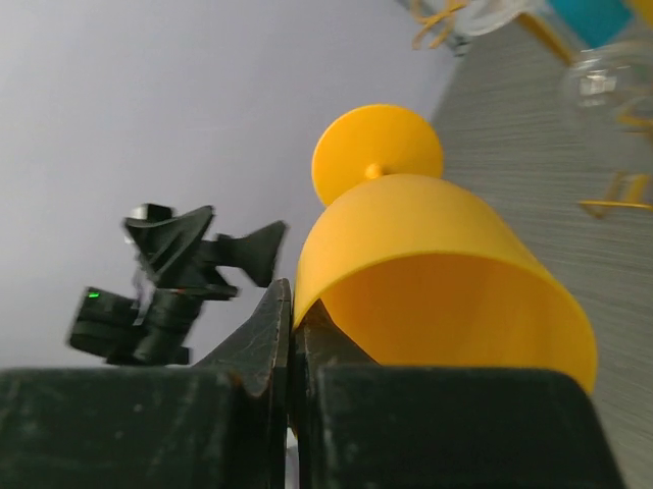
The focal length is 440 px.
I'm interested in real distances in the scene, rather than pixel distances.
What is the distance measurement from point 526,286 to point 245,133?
29.32 inches

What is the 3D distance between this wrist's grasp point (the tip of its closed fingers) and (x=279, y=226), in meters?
0.31

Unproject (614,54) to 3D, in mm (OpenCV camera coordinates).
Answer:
(177, -117, 279)

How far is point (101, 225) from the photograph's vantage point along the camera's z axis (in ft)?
2.38

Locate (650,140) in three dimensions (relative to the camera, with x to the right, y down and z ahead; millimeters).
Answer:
(219, -71, 308)

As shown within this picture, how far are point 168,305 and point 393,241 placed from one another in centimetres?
39.1

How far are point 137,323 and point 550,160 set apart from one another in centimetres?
55.2

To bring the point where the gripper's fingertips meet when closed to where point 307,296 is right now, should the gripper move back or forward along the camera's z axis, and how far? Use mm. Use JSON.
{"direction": "back", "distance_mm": 43}

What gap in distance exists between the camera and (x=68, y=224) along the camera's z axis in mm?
701

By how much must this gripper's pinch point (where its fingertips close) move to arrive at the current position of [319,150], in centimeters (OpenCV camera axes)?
(0.7, -6.9, 9.4)

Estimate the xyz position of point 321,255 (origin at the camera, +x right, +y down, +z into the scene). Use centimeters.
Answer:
(-0.1, 0.3, 11.7)

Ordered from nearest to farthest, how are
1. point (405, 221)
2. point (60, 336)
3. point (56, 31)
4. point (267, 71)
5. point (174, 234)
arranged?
point (405, 221) → point (174, 234) → point (56, 31) → point (60, 336) → point (267, 71)

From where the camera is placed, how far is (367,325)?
160 millimetres

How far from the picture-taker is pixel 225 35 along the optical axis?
2.531 feet

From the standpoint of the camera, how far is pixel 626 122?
29.7cm

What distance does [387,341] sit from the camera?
6.25 inches

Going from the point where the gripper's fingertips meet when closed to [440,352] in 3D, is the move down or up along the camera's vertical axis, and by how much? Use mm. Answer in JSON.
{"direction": "down", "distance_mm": 20}

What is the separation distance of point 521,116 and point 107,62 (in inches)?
25.67

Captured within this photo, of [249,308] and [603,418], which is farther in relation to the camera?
[249,308]

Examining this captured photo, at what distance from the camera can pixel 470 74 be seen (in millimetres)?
813

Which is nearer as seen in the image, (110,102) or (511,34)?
(110,102)

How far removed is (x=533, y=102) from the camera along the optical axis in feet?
2.17

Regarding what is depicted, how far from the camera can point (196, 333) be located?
0.84 metres

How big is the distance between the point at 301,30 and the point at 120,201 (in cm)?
46.3

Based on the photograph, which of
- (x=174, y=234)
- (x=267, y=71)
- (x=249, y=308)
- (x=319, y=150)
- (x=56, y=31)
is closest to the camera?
(x=319, y=150)

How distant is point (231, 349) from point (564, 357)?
3.69 inches

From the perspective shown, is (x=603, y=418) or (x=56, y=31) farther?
(x=56, y=31)
